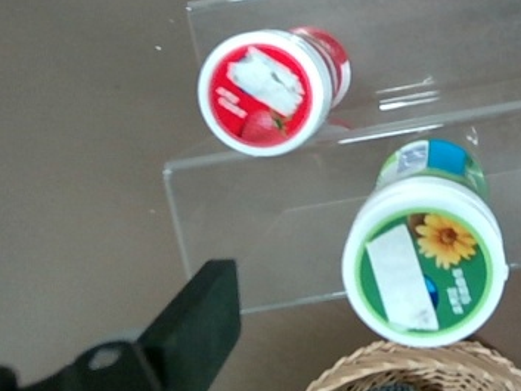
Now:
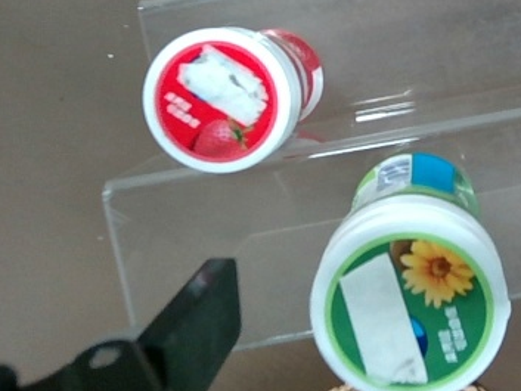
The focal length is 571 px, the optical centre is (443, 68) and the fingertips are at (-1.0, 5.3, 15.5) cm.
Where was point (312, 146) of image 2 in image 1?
[341, 133]
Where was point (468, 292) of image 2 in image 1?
[471, 257]
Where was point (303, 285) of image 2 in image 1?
[335, 252]
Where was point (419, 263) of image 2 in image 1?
[431, 233]
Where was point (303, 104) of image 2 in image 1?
[333, 95]
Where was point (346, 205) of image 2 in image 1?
[371, 184]
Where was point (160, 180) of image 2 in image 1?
[212, 162]
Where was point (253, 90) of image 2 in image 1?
[291, 86]
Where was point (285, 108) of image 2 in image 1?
[318, 100]
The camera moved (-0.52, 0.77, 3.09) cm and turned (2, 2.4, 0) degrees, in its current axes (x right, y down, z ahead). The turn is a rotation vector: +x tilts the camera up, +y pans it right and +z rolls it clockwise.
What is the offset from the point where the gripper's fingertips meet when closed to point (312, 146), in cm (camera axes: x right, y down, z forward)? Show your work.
Match in image 1: (341, 133)
Lens distortion: small
With the camera's turn undone = (341, 133) rotated by (-2, -2.4, 0) degrees = (316, 154)
Shift in y = 154 − 146 = 8 px, too small to triangulate
Depth by eye ≈ 23.8 cm
Right of the camera = (x − centre x) × depth ÷ focal length = (312 − 443) × 23.8 ÷ 571 = -5.5 cm
Down from the camera = (y − centre y) × depth ÷ focal length = (146 − 68) × 23.8 ÷ 571 = 3.3 cm
Offset = (right, down, depth) − fingertips = (-5.5, 3.3, 23.8) − (-1.0, 5.3, 15.5) = (-4.5, -2.0, 8.3) cm
Between the fingers? no
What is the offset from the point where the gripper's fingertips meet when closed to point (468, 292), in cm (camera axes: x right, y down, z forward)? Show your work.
Match in image 1: (471, 257)
Lens distortion: small
With the camera's turn undone = (471, 257) rotated by (-2, -2.4, 0) degrees = (447, 279)
Shift in x = 447 − 468 = -21 px
Pixels from centre = 447 − 443 = 4 px
Depth = (focal length × move right − pixels from centre × move ahead) ÷ shift = (571 × (-0.52) − 4 × 3.09) ÷ (-21) = (-296.92 − 12.36) ÷ (-21) = -309.28 ÷ (-21) = 14.7 cm
Right of the camera = (x − centre x) × depth ÷ focal length = (468 − 443) × 14.7 ÷ 571 = 0.6 cm
Down from the camera = (y − centre y) × depth ÷ focal length = (292 − 68) × 14.7 ÷ 571 = 5.8 cm
Offset = (right, down, depth) − fingertips = (0.6, 5.8, 14.7) − (-1.0, 5.3, 15.5) = (1.6, 0.5, -0.8) cm
Between the fingers? yes
